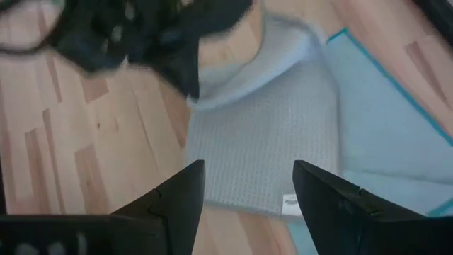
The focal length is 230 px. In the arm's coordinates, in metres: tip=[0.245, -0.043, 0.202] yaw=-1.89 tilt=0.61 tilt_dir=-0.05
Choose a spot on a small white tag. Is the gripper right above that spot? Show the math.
Small white tag: at (290, 207)
Spot straight below the gripper: (264, 177)
Offset right in the image ≈ 0.032 m
Offset up in the image ≈ -0.039 m
Image right, in the arm's axes = (cos(yaw), sin(yaw)) = (cos(-1.89), sin(-1.89)) = (-0.314, -0.949)
Image up, in the arm's axes = (-sin(yaw), cos(yaw)) = (0.949, -0.314)
Move = offset right × image right + offset up × image up = 0.032 × (-0.314, -0.949) + (-0.039) × (0.949, -0.314) = (-0.047, -0.018) m
Target = tip + move = (0.245, -0.043) + (-0.047, -0.018) = (0.198, -0.061) m
Distance to move = √((-0.047)² + (-0.018)²) = 0.050 m
Lined up (within 0.02 m)? 0.050 ≥ 0.02, so no
